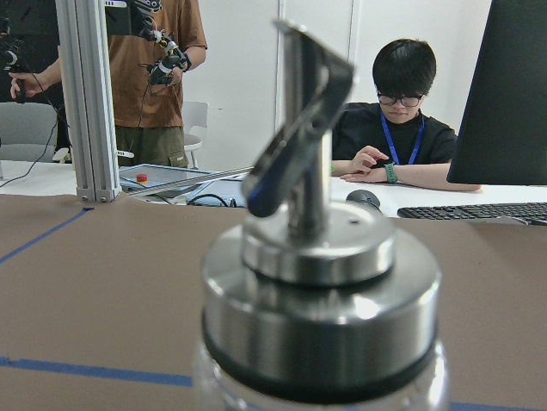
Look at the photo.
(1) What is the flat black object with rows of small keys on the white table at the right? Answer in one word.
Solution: Keyboard
(2) Please report the distance between the lens and point <270, 221>.
Solution: 7.3 in.
(3) Range to the silver collar at <321, 302>?
Solution: 6.1 in.
(4) Tell me how much more distant point <429, 159> is than point <473, 384>.
Solution: 41.8 in.
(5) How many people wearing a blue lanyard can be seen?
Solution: One person
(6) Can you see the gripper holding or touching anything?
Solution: No, no gripper fingers can be seen holding or touching anything.
(7) Which is at less depth: point <78, 217> or point <151, 302>?
Solution: Point <151, 302>.
